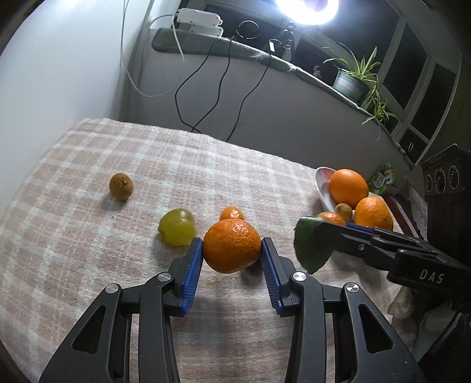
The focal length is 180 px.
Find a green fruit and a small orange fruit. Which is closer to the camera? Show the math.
Green fruit: at (177, 227), depth ≈ 14.0 cm
Small orange fruit: at (232, 213), depth ≈ 17.3 cm
Compare the depths: 14.0 < 17.3
Closer: green fruit
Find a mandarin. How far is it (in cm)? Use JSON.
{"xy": [232, 250], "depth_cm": 10.4}
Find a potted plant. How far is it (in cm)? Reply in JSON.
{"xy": [352, 81], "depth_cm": 49.3}
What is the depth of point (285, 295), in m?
0.07
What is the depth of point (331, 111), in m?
0.54
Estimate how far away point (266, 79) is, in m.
0.46
